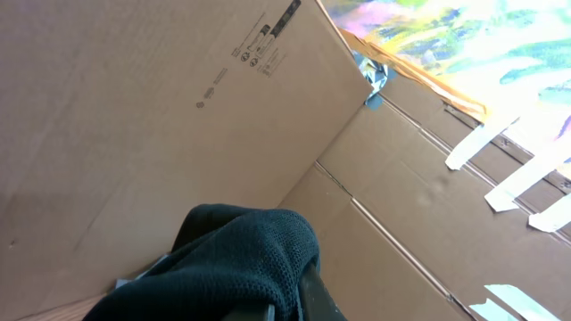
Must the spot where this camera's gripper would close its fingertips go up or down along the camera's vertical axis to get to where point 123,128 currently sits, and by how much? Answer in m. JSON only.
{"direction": "up", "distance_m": 0.077}

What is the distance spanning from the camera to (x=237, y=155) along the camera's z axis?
0.629m

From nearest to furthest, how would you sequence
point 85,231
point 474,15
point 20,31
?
1. point 20,31
2. point 85,231
3. point 474,15

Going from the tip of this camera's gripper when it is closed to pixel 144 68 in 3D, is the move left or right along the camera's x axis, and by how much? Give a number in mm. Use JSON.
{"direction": "left", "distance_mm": 167}

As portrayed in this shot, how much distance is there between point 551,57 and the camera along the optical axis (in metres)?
0.734

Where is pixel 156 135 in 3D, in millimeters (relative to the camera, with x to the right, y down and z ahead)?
(-194, -39, 431)

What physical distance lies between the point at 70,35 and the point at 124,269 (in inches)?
22.04

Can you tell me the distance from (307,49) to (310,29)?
1.60 inches

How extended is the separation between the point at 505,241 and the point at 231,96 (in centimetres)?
80.4

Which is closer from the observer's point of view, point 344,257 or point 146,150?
point 146,150

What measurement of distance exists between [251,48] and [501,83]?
0.725 metres

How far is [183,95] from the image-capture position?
41.1cm

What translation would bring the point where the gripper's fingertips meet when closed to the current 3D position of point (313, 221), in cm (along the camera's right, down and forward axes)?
(9.5, 17.8, 92.0)

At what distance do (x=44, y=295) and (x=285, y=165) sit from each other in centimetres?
60.0

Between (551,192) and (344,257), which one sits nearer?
(551,192)

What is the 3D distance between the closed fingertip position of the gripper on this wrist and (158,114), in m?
0.372

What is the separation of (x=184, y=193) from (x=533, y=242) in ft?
2.867

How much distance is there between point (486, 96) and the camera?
790mm

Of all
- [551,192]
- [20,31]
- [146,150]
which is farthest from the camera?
[551,192]

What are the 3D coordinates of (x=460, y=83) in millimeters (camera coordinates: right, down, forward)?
(496, -222, 820)

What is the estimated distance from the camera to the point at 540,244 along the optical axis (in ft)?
2.417

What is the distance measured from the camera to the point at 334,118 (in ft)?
2.750

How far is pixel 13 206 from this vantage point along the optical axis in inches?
14.17

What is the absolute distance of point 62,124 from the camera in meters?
0.325

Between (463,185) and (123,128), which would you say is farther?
(463,185)

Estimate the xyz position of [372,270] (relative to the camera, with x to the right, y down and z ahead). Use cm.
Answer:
(27.3, 34.8, 91.8)

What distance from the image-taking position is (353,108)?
88.4cm
